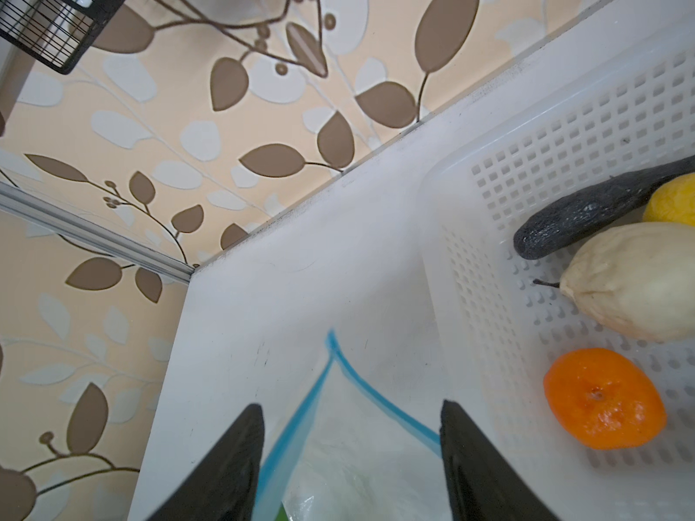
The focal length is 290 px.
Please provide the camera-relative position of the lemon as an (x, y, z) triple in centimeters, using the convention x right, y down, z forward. (21.9, -3.3, 19.1)
